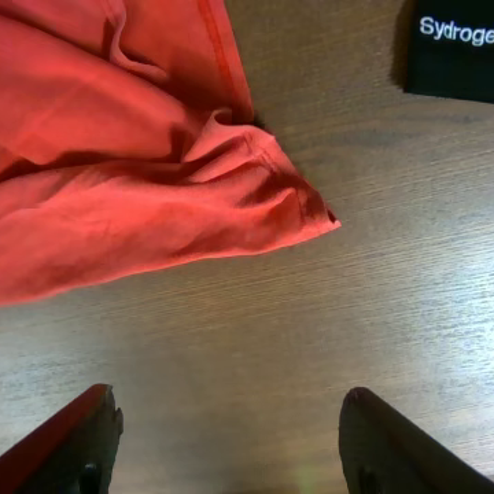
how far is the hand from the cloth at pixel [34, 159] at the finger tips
approx. 10.2 in
